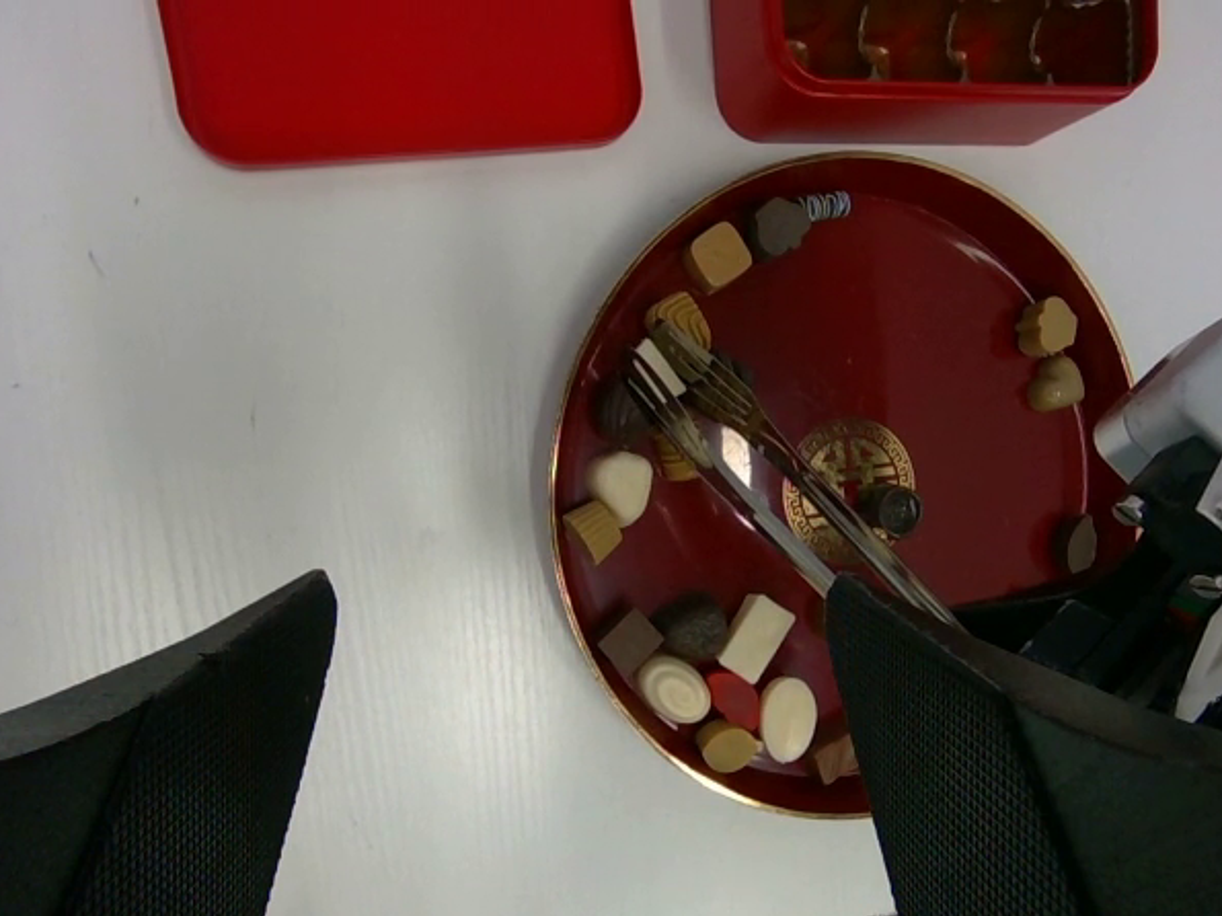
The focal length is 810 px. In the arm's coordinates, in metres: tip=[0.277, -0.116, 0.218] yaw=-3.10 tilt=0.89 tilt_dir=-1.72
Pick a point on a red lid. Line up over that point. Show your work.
Red lid: at (282, 81)
Where the gripper would land: (475, 534)
Error right in the picture ≈ -0.078 m
Error up in the picture ≈ 0.181 m
Picture right, in the arm's axes = (cos(yaw), sin(yaw)) = (cos(-3.10), sin(-3.10)) = (-0.999, -0.042)
Picture up, in the arm's axes = (-sin(yaw), cos(yaw)) = (0.042, -0.999)
Move = error right · picture right + error up · picture up = -0.078 · (-0.999, -0.042) + 0.181 · (0.042, -0.999) = (0.086, -0.178) m
Goal = tip + move = (0.277, -0.116) + (0.086, -0.178) = (0.363, -0.294) m
Distance to move = √(0.086² + (-0.178)²) = 0.198 m
Lined up to begin with (within 0.02 m)? 0.198 ≥ 0.02, so no
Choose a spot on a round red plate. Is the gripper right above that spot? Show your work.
Round red plate: at (880, 323)
Where the gripper would land: (475, 534)
Error right in the picture ≈ 0.190 m
Error up in the picture ≈ 0.099 m
Picture right, in the arm's axes = (cos(yaw), sin(yaw)) = (cos(-3.10), sin(-3.10)) = (-0.999, -0.042)
Picture up, in the arm's axes = (-sin(yaw), cos(yaw)) = (0.042, -0.999)
Move = error right · picture right + error up · picture up = 0.190 · (-0.999, -0.042) + 0.099 · (0.042, -0.999) = (-0.186, -0.107) m
Goal = tip + move = (0.277, -0.116) + (-0.186, -0.107) = (0.091, -0.223) m
Distance to move = √((-0.186)² + (-0.107)²) = 0.215 m
Lined up (within 0.02 m)? 0.215 ≥ 0.02, so no
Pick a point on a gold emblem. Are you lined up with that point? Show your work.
Gold emblem: at (853, 452)
Where the gripper would land: (475, 534)
Error right in the picture ≈ 0.178 m
Error up in the picture ≈ 0.038 m
Picture right, in the arm's axes = (cos(yaw), sin(yaw)) = (cos(-3.10), sin(-3.10)) = (-0.999, -0.042)
Picture up, in the arm's axes = (-sin(yaw), cos(yaw)) = (0.042, -0.999)
Move = error right · picture right + error up · picture up = 0.178 · (-0.999, -0.042) + 0.038 · (0.042, -0.999) = (-0.176, -0.045) m
Goal = tip + move = (0.277, -0.116) + (-0.176, -0.045) = (0.101, -0.161) m
Distance to move = √((-0.176)² + (-0.045)²) = 0.182 m
Lined up (within 0.02 m)? 0.182 ≥ 0.02, so no
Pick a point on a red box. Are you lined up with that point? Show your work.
Red box: at (771, 101)
Where the gripper would land: (475, 534)
Error right in the picture ≈ 0.117 m
Error up in the picture ≈ 0.180 m
Picture right, in the arm's axes = (cos(yaw), sin(yaw)) = (cos(-3.10), sin(-3.10)) = (-0.999, -0.042)
Picture up, in the arm's axes = (-sin(yaw), cos(yaw)) = (0.042, -0.999)
Move = error right · picture right + error up · picture up = 0.117 · (-0.999, -0.042) + 0.180 · (0.042, -0.999) = (-0.109, -0.185) m
Goal = tip + move = (0.277, -0.116) + (-0.109, -0.185) = (0.168, -0.301) m
Distance to move = √((-0.109)² + (-0.185)²) = 0.215 m
Lined up (within 0.02 m)? 0.215 ≥ 0.02, so no
